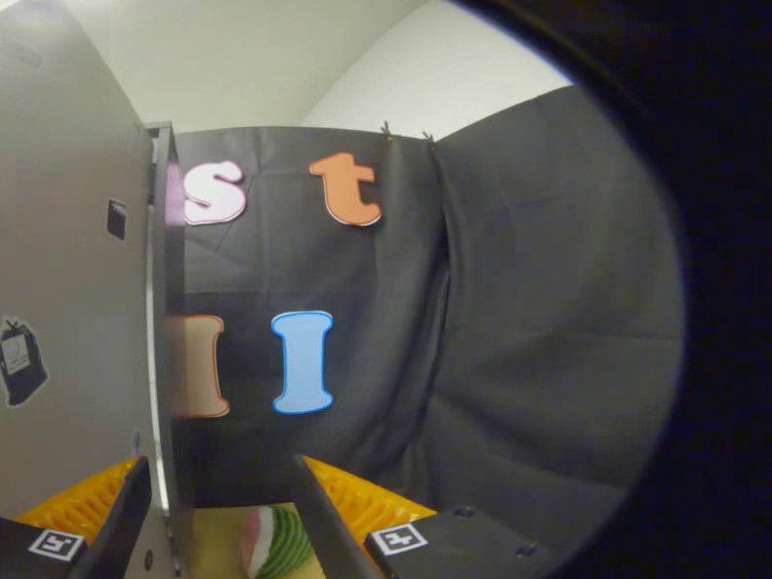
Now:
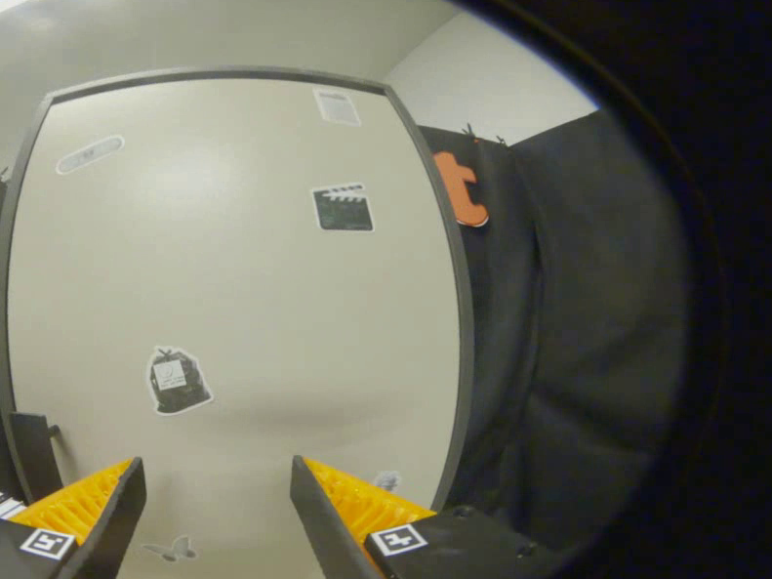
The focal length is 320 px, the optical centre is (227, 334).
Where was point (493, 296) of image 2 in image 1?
[378, 294]
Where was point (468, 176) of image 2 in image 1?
[366, 175]
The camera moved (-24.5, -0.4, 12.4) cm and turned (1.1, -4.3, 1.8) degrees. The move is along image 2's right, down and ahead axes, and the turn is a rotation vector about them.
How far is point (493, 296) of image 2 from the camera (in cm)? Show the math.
In image 1: (378, 294)
Lens distortion: too large to triangulate
Depth ≈ 61.6 cm
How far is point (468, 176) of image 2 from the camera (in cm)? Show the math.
In image 1: (366, 175)
Lens distortion: too large to triangulate
Depth ≈ 59.2 cm
